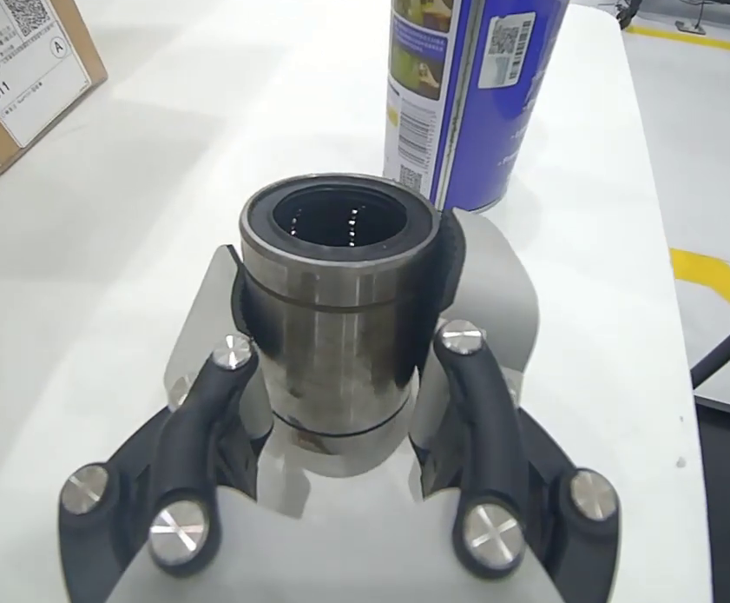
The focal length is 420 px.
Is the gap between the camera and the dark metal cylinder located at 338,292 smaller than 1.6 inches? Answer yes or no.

No.

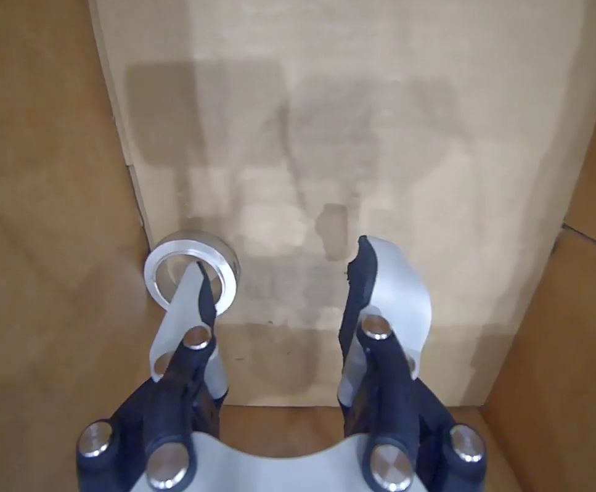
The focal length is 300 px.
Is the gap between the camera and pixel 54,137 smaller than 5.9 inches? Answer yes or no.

Yes.

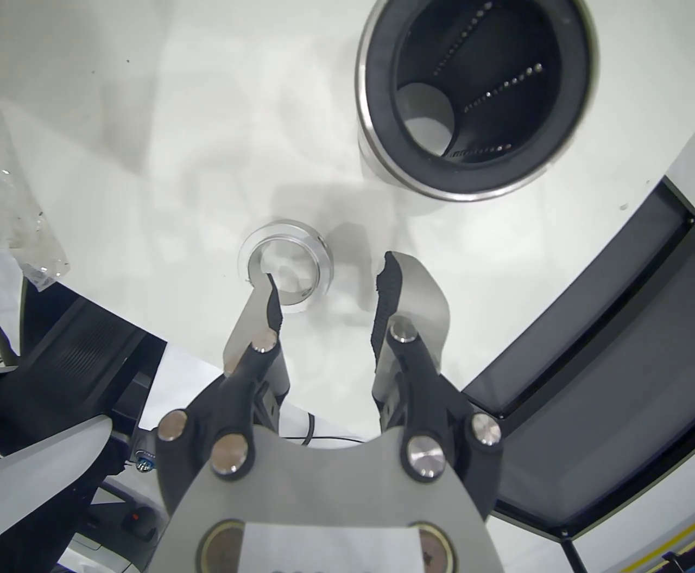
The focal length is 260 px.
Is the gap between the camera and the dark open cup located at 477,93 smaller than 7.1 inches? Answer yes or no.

Yes.

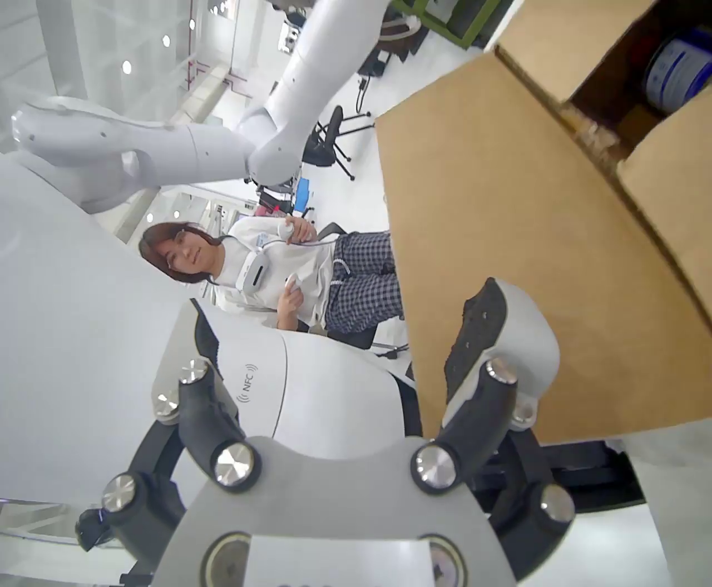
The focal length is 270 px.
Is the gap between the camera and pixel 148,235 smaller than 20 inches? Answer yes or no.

No.

